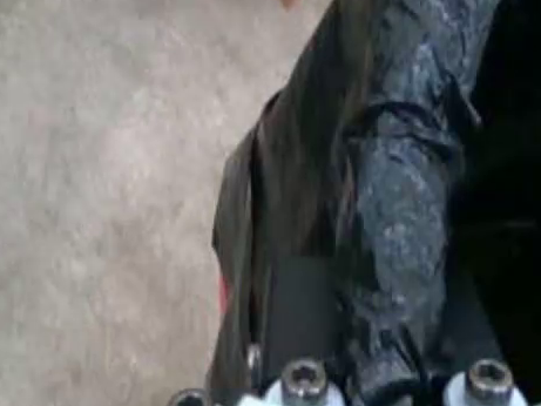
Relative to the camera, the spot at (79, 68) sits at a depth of 63.9 cm.
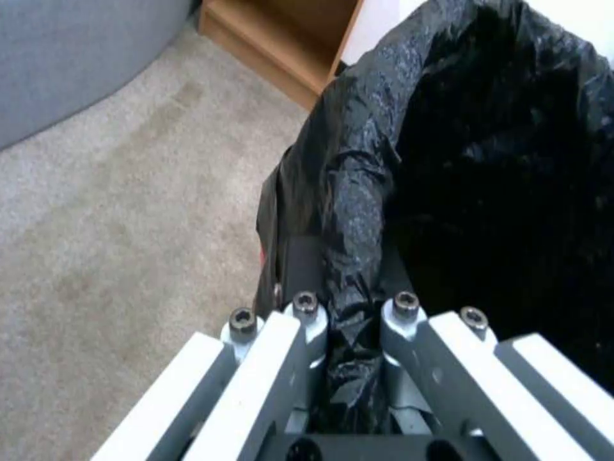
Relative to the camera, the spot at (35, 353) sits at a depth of 36.1 cm.
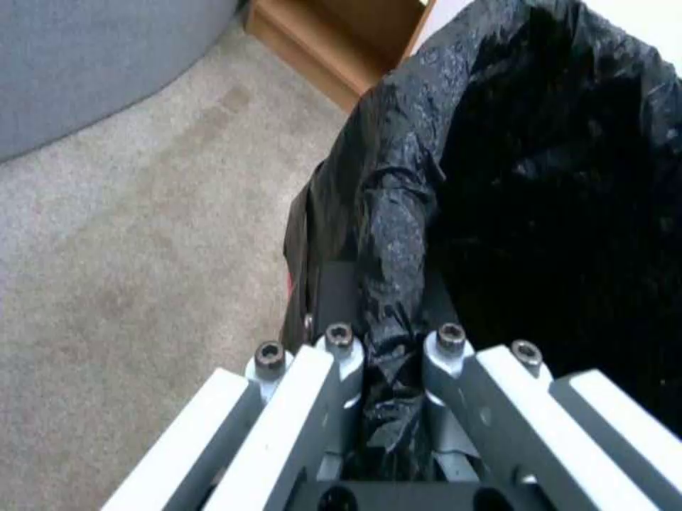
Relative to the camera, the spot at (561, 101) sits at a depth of 16.8 cm.
